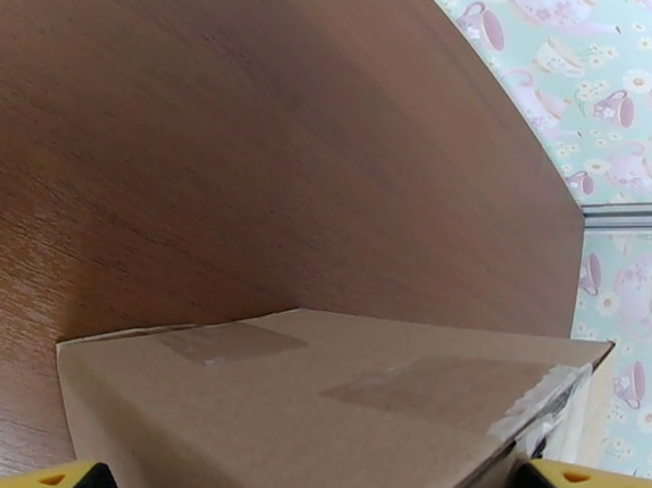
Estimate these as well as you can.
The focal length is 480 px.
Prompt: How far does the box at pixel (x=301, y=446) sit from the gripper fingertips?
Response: 0.014 metres

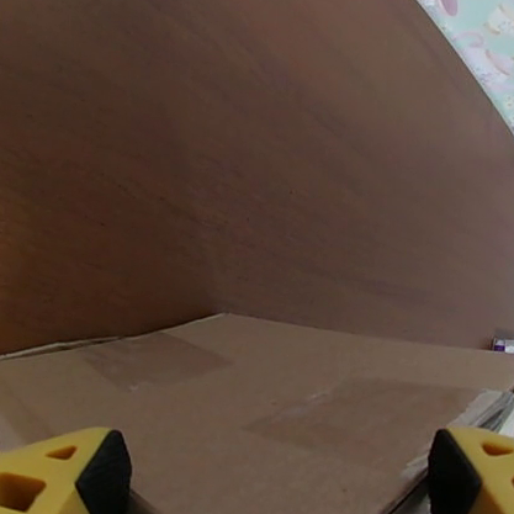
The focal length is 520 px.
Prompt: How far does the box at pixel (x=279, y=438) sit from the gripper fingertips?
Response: 0.028 metres

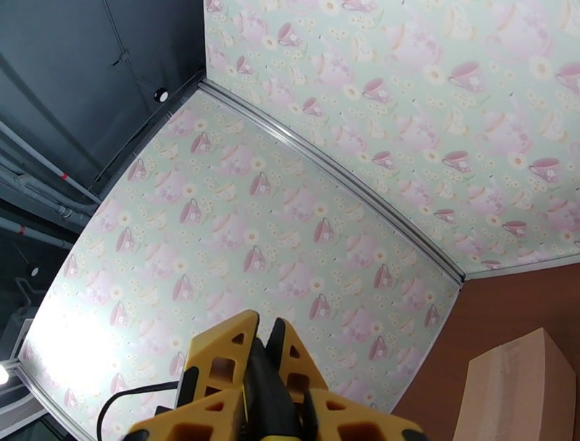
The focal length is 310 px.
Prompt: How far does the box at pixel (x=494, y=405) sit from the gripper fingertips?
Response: 0.315 metres

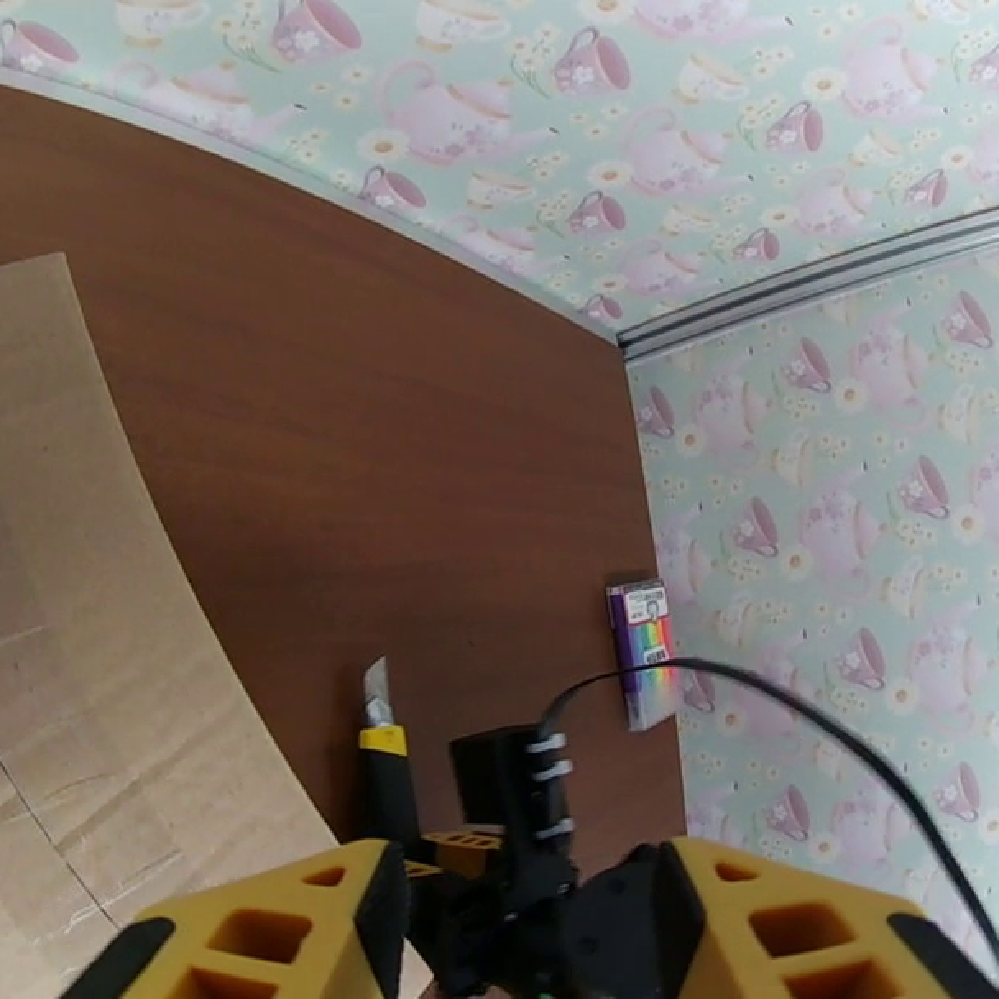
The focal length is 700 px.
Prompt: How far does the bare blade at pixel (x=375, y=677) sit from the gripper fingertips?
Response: 0.328 metres

